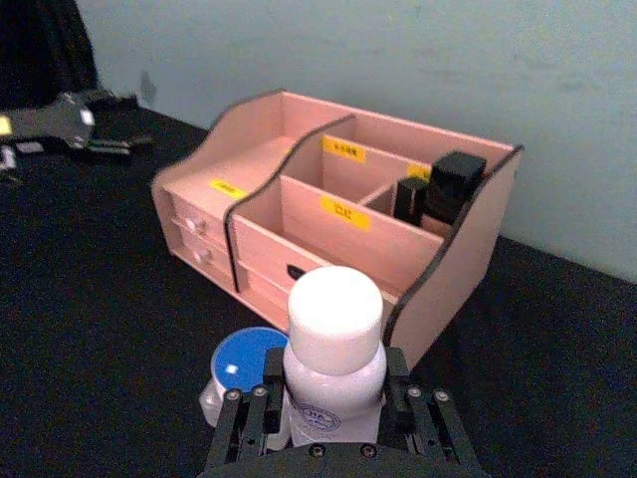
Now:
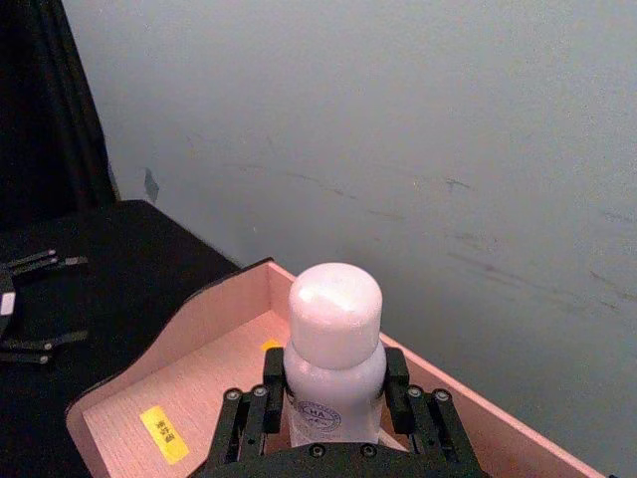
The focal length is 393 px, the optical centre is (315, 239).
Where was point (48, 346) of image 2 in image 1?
[126, 144]
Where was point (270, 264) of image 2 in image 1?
[284, 93]
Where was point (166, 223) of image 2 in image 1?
[167, 120]
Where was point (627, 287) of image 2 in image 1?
[535, 58]
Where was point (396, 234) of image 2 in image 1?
[378, 66]
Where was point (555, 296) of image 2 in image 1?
[492, 81]
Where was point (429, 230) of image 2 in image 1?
[403, 55]
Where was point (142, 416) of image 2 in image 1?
[206, 185]
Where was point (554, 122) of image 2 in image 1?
out of view
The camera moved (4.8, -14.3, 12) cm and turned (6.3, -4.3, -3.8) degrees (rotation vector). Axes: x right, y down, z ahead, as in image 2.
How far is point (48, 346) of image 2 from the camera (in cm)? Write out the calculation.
Match in image 1: (126, 144)
Lens distortion: small
Without the rotation = (126, 144) rotated by (-6.3, 4.3, 3.8) degrees = (170, 180)
Parallax in y = 180 - 346 = -166 px
Pixels from centre = 180 - 239 = -59 px
Depth = (focal length · move down - pixels from centre · move ahead) / parallax = (393 · (-14.3) - (-59) · 12) / (-166) = (-5619.9 - (-708)) / (-166) = -4911.9 / (-166) = 29.6 cm
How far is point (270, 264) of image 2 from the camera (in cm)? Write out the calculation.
Match in image 1: (284, 93)
Lens distortion: small
Without the rotation = (284, 93) rotated by (-6.3, 4.3, 3.8) degrees = (322, 140)
Parallax in y = 140 - 264 = -124 px
Pixels from centre = 140 - 239 = -99 px
Depth = (focal length · move down - pixels from centre · move ahead) / parallax = (393 · (-14.3) - (-99) · 12) / (-124) = (-5619.9 - (-1188)) / (-124) = -4431.9 / (-124) = 35.7 cm
